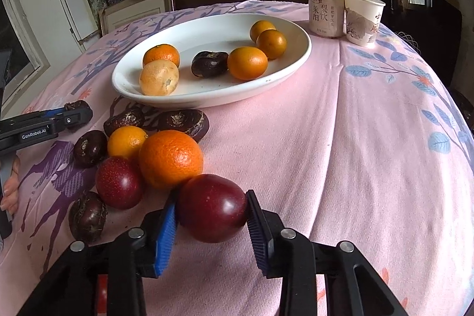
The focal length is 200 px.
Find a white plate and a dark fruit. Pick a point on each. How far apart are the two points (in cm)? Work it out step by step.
White plate: pixel (223, 32), depth ≈ 30.2 cm
Dark fruit: pixel (210, 207), depth ≈ 9.4 cm
Offset in the image plane ≈ 21.9 cm
Depth offset = 30.2 − 9.4 = 20.8 cm
Distance = √(offset in the image plane² + depth offset²) = √(21.9² + 20.8²) = 30.2 cm
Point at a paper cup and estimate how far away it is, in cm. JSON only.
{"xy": [363, 32], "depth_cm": 21.1}
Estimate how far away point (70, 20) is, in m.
0.956
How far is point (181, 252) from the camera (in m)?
0.114
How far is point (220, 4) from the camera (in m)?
0.474
